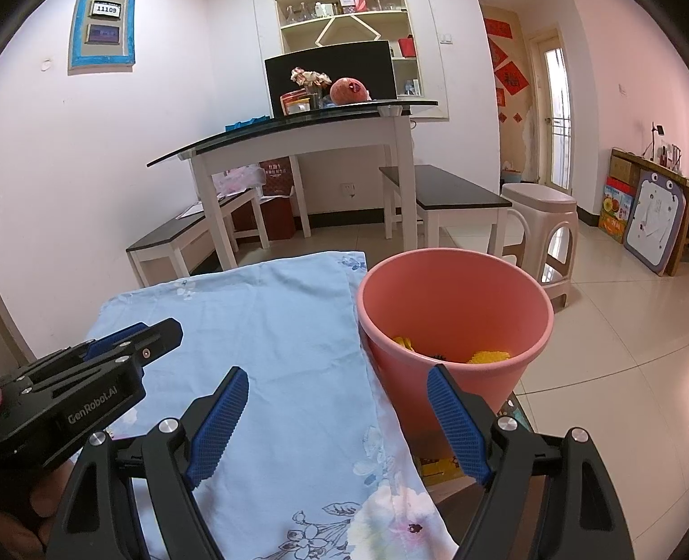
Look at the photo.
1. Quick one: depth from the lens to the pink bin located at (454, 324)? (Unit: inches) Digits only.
15.3
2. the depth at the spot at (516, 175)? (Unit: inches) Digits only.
101.3
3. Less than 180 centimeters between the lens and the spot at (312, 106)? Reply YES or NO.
YES
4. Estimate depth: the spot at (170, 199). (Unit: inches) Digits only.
49.6
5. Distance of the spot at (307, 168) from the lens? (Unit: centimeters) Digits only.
181.8
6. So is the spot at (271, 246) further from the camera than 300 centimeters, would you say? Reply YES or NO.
NO
